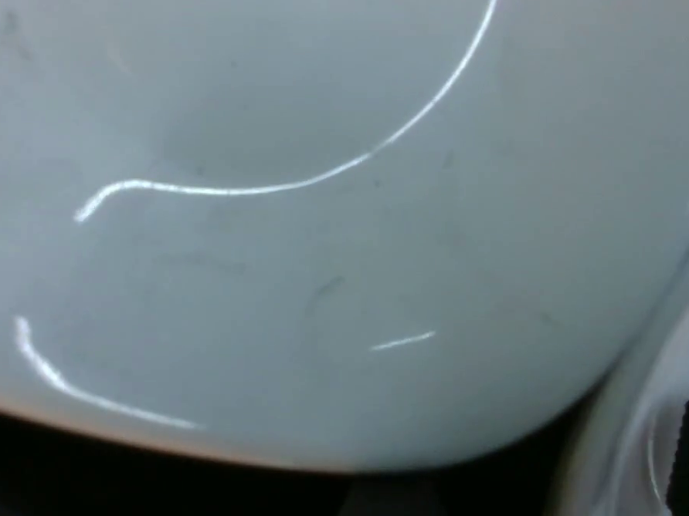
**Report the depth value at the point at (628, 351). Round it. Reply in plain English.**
11 centimetres.

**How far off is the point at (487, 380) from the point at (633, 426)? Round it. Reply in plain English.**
Somewhere around 3 centimetres.

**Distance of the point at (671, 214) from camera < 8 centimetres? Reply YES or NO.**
NO.

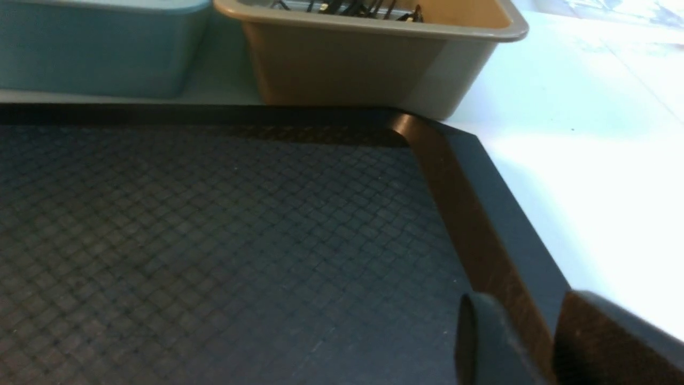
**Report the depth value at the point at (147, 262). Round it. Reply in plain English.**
26 centimetres.

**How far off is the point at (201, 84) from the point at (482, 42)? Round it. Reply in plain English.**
Somewhere around 23 centimetres.

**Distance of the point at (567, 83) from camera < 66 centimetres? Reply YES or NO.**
YES.

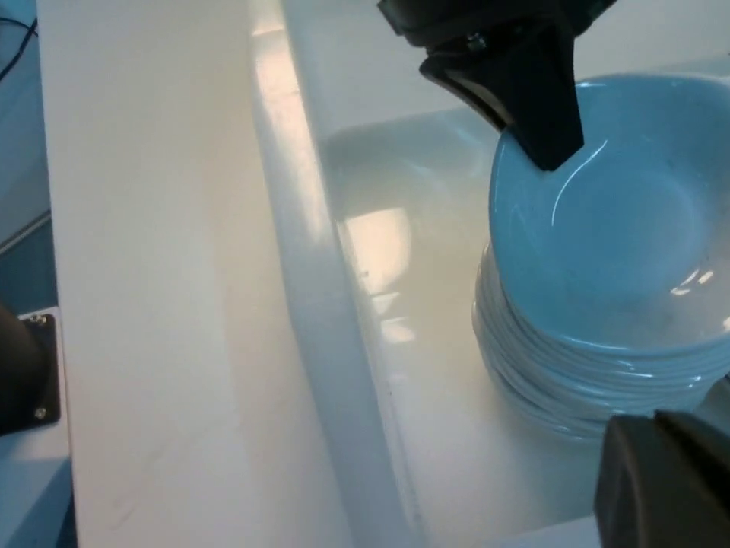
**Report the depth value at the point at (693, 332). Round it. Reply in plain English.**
29 centimetres.

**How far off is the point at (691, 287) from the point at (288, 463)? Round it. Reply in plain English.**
Somewhere around 25 centimetres.

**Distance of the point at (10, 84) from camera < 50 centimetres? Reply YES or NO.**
NO.

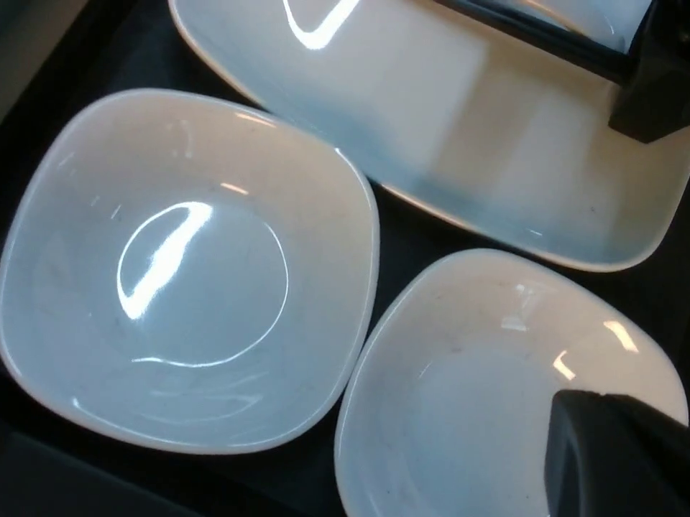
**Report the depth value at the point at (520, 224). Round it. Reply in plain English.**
28 centimetres.

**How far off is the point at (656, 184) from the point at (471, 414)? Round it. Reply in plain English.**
Somewhere around 14 centimetres.

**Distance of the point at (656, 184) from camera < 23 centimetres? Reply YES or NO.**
NO.

